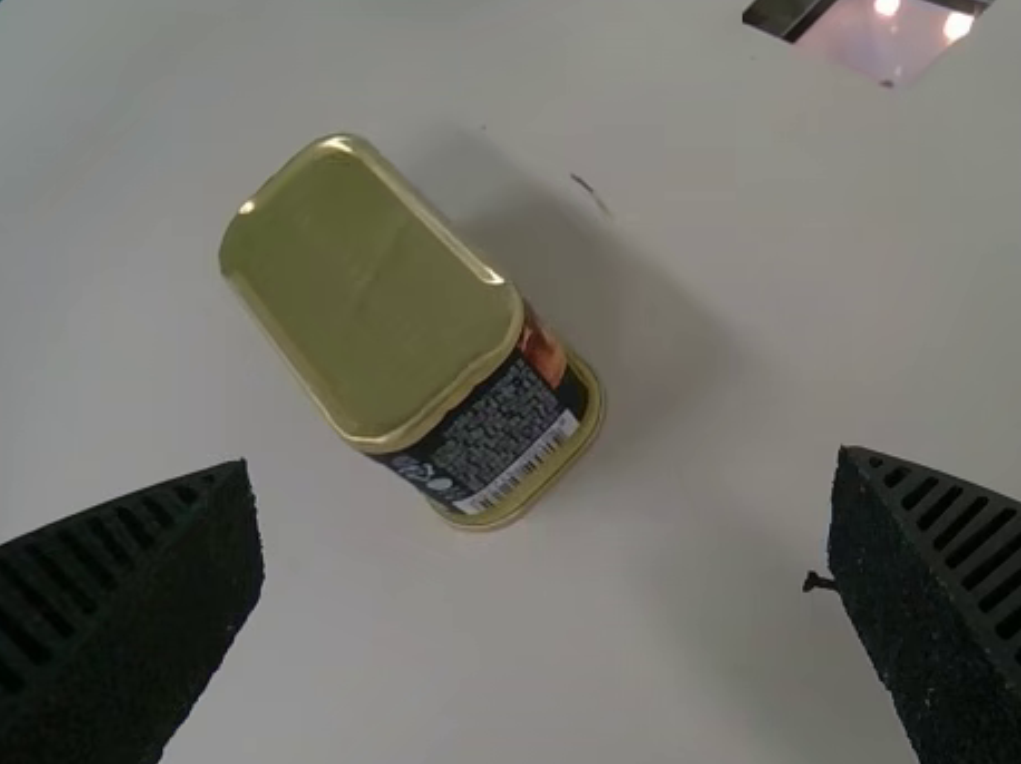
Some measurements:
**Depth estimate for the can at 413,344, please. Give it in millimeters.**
193 millimeters

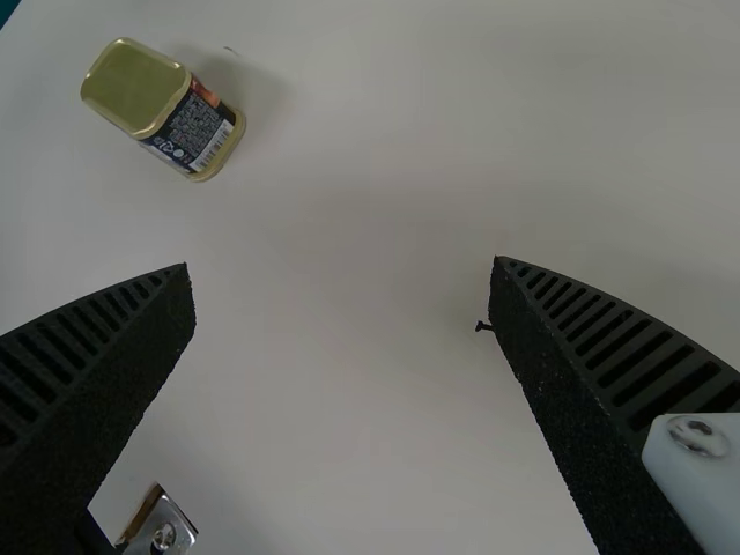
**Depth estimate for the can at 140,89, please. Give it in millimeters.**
266 millimeters

